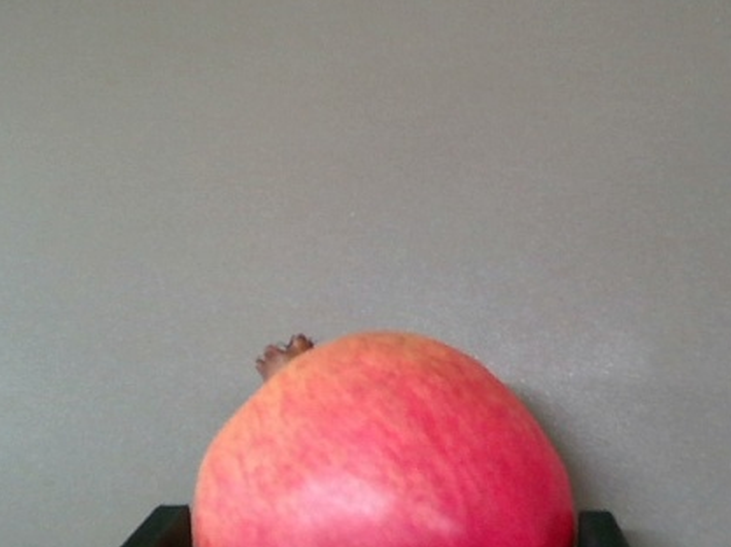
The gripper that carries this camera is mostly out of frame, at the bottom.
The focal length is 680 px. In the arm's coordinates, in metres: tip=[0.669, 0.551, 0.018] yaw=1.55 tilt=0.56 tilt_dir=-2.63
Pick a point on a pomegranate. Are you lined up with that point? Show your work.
Pomegranate: pixel (386, 512)
Where the gripper would land: (391, 526)
Gap right in the picture ~ 0.017 m
Gap up in the picture ~ 0.001 m
Picture right, in the arm's axes = (cos(yaw), sin(yaw)) = (cos(1.55), sin(1.55)) = (0.021, 1.000)
Picture up, in the arm's axes = (-sin(yaw), cos(yaw)) = (-1.000, 0.021)
Move = gap right * picture right + gap up * picture up = 0.017 * (0.021, 1.000) + 0.001 * (-1.000, 0.021) = (-0.001, 0.017) m
New position = tip + move = (0.669, 0.551) + (-0.001, 0.017) = (0.668, 0.568) m
Length of the move = sqrt((-0.001)**2 + 0.017**2) = 0.017 m
Lined up (within 0.02 m)? 0.017 < 0.02, so yes
